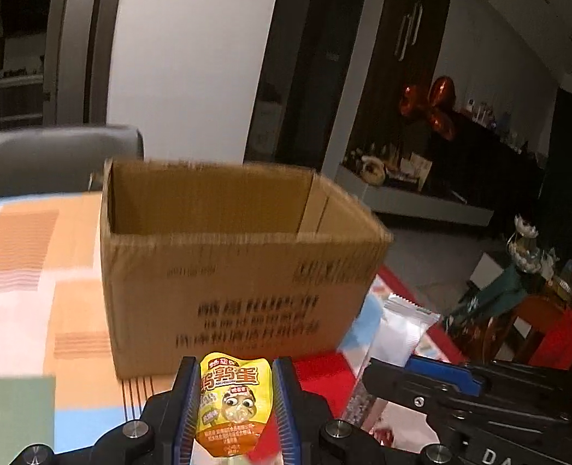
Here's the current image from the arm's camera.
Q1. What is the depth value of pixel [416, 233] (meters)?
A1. It's roughly 2.83 m from the lens.

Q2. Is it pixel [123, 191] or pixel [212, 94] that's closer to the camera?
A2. That's pixel [123, 191].

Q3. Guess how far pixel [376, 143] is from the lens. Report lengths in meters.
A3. That's 2.62 m.

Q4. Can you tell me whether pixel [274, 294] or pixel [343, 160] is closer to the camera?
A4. Pixel [274, 294] is closer.

